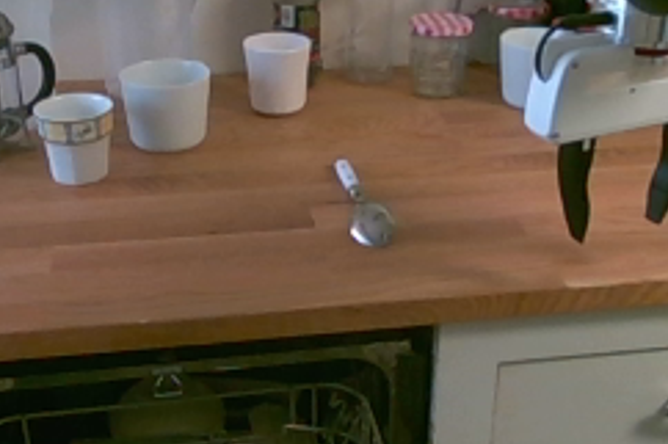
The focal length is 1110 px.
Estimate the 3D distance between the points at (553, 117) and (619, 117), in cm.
6.5
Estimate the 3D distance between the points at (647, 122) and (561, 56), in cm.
10.8
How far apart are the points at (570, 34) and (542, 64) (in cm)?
3.1
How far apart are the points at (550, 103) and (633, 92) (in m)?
0.08
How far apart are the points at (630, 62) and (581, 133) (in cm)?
6.6
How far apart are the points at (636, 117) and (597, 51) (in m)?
0.07
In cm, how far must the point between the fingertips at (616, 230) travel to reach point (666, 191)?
5.2
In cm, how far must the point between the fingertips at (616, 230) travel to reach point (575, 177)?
8.5
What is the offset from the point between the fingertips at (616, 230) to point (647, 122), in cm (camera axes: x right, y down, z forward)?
0.8, -8.7, -5.8
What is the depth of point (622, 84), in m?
0.86
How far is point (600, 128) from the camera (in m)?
0.86
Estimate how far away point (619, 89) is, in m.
0.85
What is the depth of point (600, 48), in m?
0.83
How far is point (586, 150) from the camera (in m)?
0.87
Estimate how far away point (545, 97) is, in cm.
83.5
